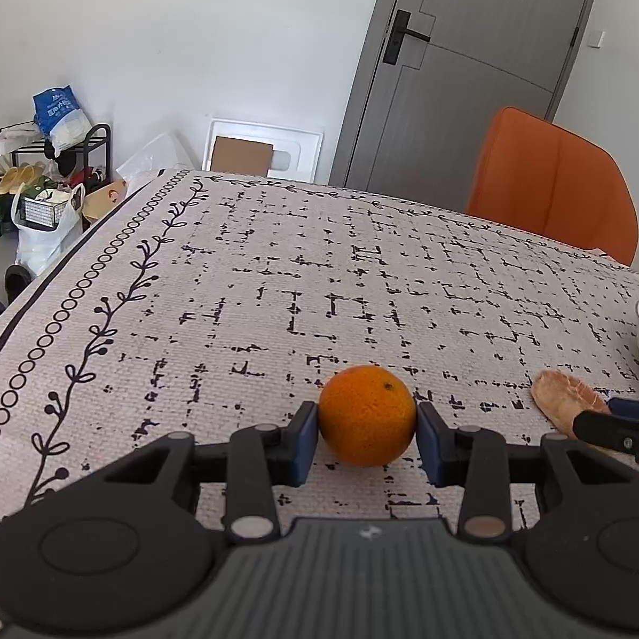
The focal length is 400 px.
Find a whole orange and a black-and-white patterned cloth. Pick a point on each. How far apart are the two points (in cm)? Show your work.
Whole orange: at (365, 414), depth ≈ 13.7 cm
Black-and-white patterned cloth: at (208, 308), depth ≈ 22.3 cm
Gap across the image ≈ 10.2 cm
Depth gap = 22.3 - 13.7 = 8.6 cm
Straight-line distance = √(gap across the image² + depth gap²) = √(10.2² + 8.6²) = 13.3 cm
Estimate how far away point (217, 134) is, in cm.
141.0
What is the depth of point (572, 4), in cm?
116.7
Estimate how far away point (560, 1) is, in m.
1.164
